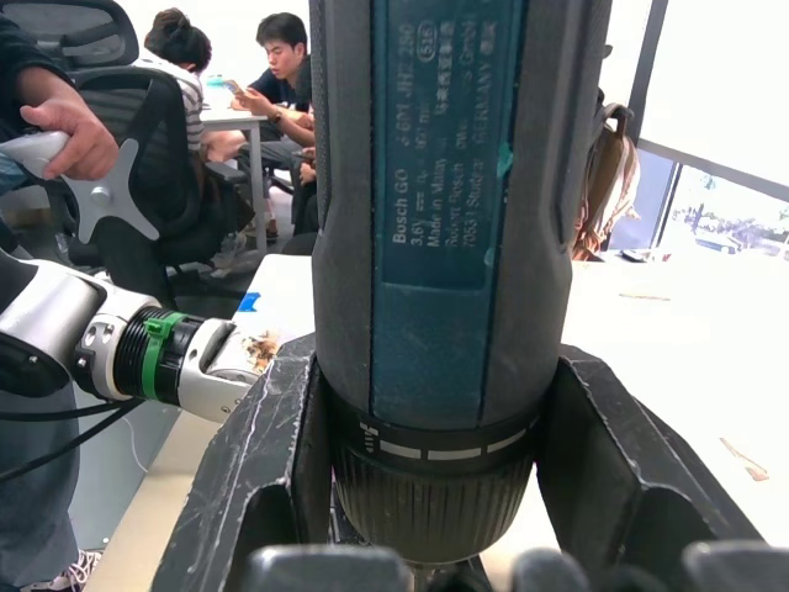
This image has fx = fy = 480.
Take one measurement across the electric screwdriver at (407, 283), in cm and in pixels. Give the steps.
True span: about 3.5 cm
Endpoints: (313, 283), (570, 283)
Apparent span = 570 - 313 = 257 px
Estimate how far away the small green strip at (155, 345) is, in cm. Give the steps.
True span: about 4.1 cm
Endpoints: (143, 388), (164, 318)
Apparent span = sqrt((164 - 143)^2 + (388 - 318)^2) = 73 px
Depth = focal length * true span / apparent span = 480 * 4.1 / 73 = 27.0 cm
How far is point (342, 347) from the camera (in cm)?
6.8
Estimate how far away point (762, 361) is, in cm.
42.7
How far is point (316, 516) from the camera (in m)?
0.064
